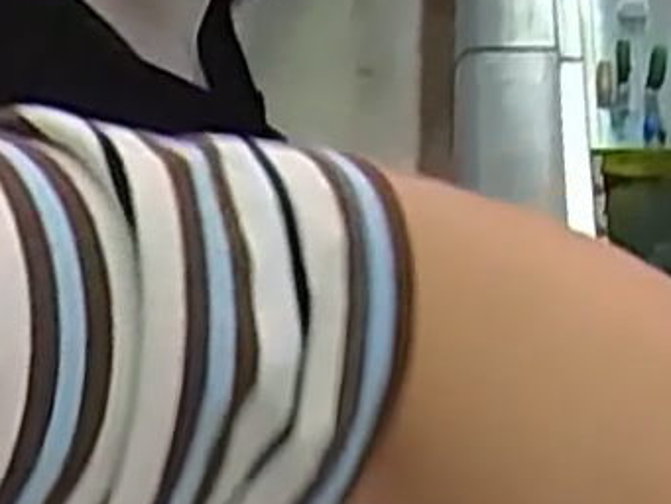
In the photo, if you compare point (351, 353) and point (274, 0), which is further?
point (274, 0)

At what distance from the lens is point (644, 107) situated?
1.620 feet

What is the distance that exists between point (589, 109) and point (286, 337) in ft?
0.921

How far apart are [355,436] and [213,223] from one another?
0.171ft

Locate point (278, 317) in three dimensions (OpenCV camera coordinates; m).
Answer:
(-0.011, 0.013, 0.257)

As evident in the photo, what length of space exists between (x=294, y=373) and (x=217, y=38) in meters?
0.530

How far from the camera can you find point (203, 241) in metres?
0.252

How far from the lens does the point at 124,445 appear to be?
0.252 metres

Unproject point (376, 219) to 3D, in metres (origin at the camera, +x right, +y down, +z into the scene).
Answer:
(0.008, -0.007, 0.268)

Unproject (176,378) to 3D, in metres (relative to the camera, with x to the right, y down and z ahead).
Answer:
(-0.030, 0.024, 0.251)

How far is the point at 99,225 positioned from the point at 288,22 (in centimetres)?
67.1

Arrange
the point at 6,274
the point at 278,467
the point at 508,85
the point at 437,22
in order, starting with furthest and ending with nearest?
the point at 437,22 > the point at 508,85 > the point at 278,467 > the point at 6,274

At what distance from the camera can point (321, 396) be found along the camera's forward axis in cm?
26.1

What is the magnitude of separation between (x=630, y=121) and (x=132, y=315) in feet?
0.944

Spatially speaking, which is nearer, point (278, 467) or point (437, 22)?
point (278, 467)

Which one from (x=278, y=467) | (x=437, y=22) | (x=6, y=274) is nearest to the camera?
(x=6, y=274)

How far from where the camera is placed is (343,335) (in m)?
0.266

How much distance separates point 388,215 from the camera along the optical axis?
0.268 metres

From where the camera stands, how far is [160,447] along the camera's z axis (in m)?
0.252

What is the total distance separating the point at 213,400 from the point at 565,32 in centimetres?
32.7

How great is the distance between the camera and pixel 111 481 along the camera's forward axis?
0.253 metres

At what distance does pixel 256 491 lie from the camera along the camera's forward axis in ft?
0.885

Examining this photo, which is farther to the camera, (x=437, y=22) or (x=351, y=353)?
(x=437, y=22)
